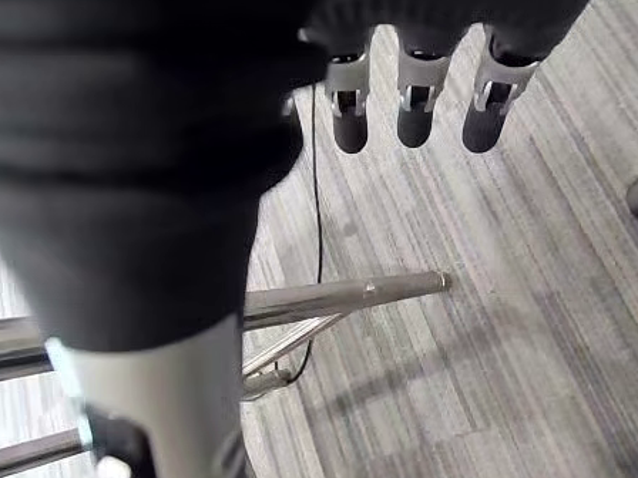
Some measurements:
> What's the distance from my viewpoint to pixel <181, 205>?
5.7 centimetres.
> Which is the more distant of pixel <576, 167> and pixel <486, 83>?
Pixel <576, 167>.
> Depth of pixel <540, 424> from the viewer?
57.3 centimetres.
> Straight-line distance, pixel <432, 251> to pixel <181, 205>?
64.7 centimetres.
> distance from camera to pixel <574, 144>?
55.0 centimetres.
